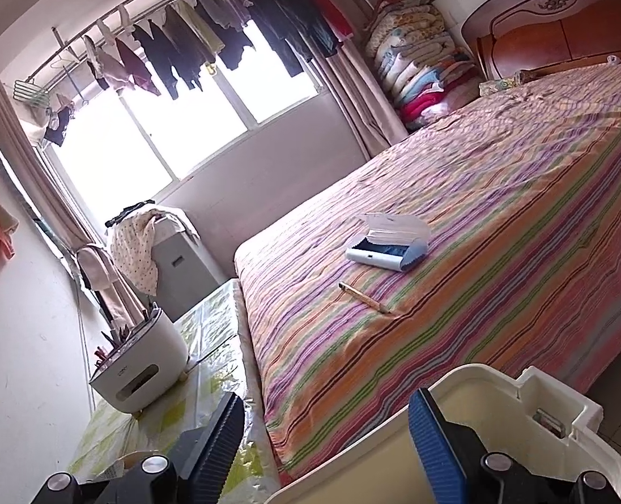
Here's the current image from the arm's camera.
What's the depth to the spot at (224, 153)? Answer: Its depth is about 273.6 centimetres.
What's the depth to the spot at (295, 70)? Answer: Its depth is about 247.3 centimetres.
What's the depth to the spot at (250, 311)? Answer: Its depth is about 75.4 centimetres.
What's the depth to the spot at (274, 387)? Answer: Its depth is about 41.3 centimetres.
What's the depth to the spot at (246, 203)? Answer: Its depth is about 281.4 centimetres.
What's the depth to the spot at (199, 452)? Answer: Its depth is about 7.7 centimetres.
